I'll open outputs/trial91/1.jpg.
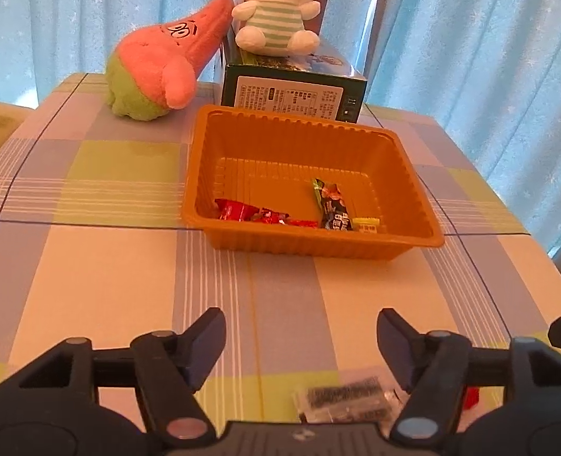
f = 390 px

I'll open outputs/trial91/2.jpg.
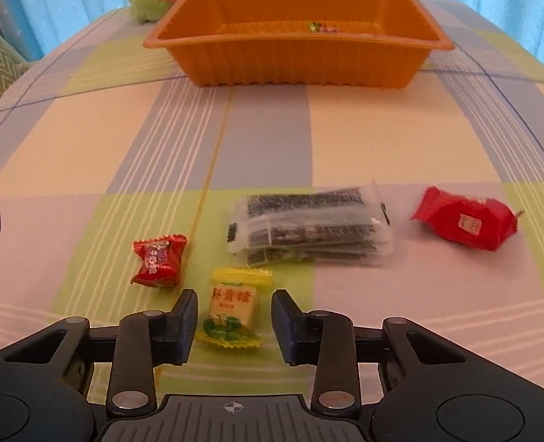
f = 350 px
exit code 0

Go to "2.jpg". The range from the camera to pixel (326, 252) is 18cm.
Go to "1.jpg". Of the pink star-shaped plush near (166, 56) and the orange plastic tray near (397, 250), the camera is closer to the orange plastic tray.
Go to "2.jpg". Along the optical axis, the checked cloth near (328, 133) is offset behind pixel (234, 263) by 7cm.
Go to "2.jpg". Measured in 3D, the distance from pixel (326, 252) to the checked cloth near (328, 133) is 12cm.
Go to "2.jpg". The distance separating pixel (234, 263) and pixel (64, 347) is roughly 13cm.
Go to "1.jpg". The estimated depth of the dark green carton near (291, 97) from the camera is 53cm.
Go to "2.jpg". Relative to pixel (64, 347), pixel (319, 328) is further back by 3cm.
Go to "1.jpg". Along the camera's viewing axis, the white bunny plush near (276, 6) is 47cm out.
